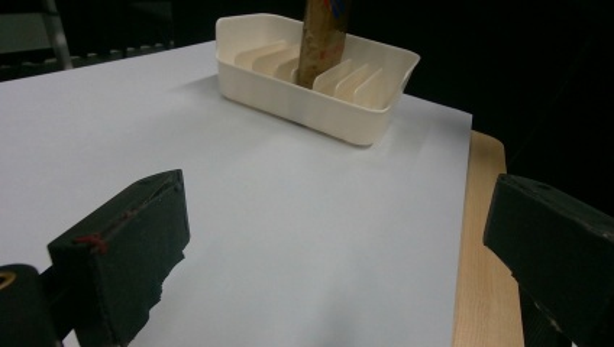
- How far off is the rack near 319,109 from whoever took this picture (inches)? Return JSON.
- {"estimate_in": 13.8}
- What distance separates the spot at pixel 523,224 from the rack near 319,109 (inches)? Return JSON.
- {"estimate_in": 11.5}
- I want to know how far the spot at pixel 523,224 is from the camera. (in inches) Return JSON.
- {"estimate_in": 3.0}
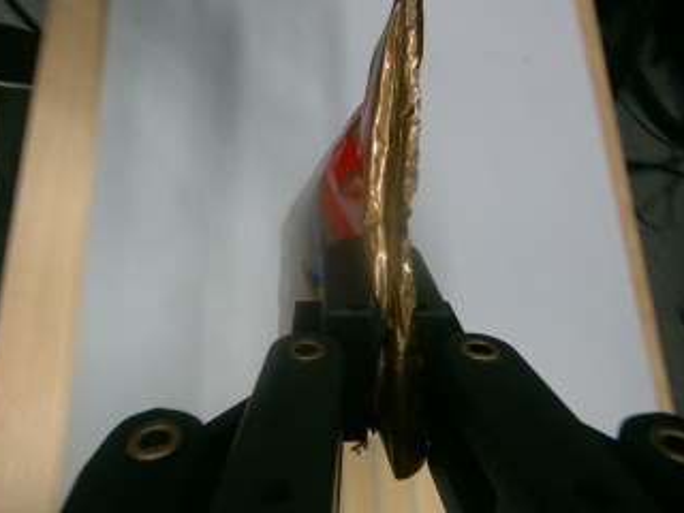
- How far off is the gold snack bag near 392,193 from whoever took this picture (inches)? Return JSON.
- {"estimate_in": 3.4}
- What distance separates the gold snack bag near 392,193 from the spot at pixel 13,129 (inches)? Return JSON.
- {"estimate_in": 16.6}
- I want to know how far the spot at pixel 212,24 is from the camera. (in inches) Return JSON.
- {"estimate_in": 15.9}
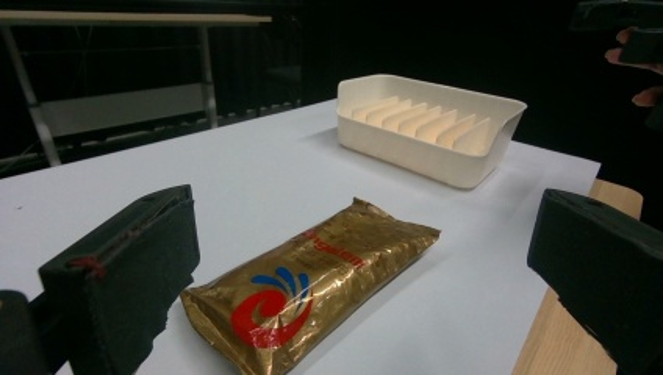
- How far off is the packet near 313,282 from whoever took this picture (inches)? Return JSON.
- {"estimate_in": 9.0}
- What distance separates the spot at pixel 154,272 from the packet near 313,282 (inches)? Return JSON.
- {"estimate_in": 6.7}
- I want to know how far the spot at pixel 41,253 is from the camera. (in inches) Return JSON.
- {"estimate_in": 10.8}
